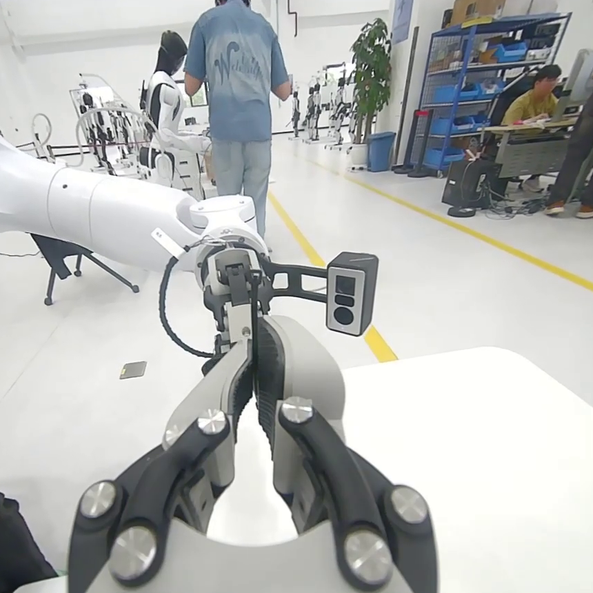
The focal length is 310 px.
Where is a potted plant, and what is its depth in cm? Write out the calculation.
Pixel: (372, 77)
Edge pixels: (354, 92), (389, 92)
Apparent size = 389 - 354 = 35 px
Real size ~ 46.6 cm
Depth = focal length * real size / apparent size = 310 * 46.6 / 35 = 412.7 cm
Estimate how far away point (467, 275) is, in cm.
212.0
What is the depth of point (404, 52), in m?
3.97
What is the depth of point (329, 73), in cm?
557.0
